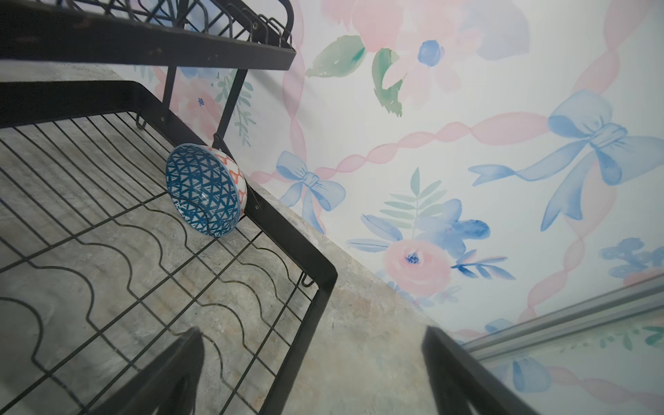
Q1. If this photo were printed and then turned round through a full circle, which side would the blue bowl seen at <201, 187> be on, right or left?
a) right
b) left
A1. b) left

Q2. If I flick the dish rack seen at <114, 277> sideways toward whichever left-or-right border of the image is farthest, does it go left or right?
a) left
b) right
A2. b) right

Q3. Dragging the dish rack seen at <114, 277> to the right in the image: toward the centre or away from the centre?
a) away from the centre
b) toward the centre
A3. b) toward the centre

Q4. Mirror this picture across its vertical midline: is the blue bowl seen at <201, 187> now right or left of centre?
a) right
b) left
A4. a) right

